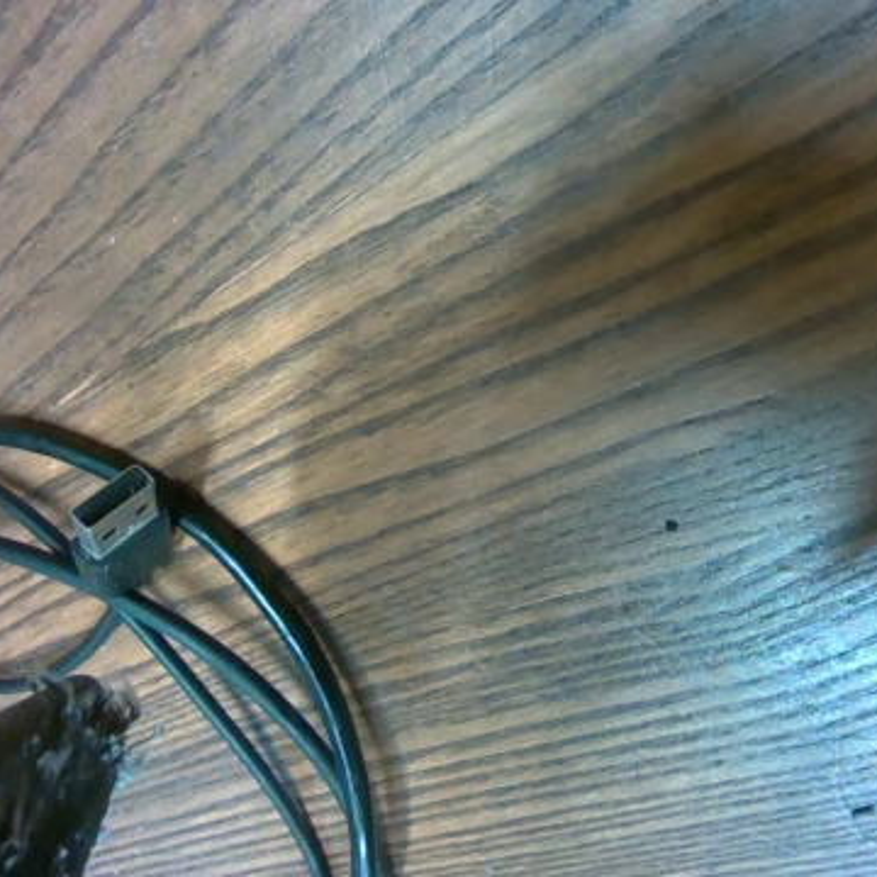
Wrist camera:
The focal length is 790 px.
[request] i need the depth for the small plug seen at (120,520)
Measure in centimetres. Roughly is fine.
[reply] Approx. 14 cm
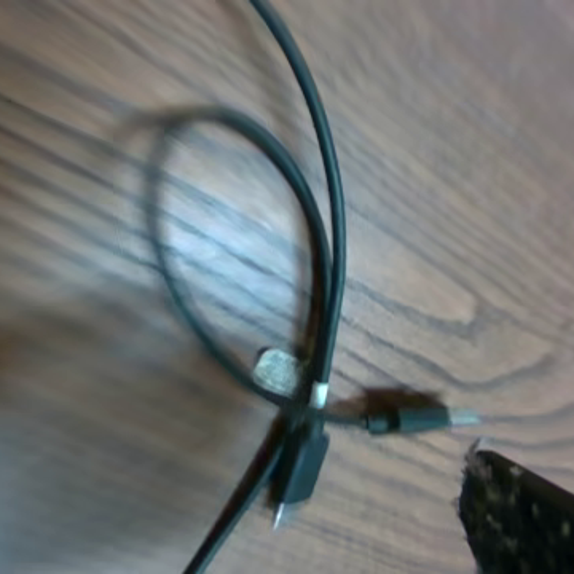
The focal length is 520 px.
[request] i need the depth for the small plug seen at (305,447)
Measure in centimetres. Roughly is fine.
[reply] Approx. 14 cm
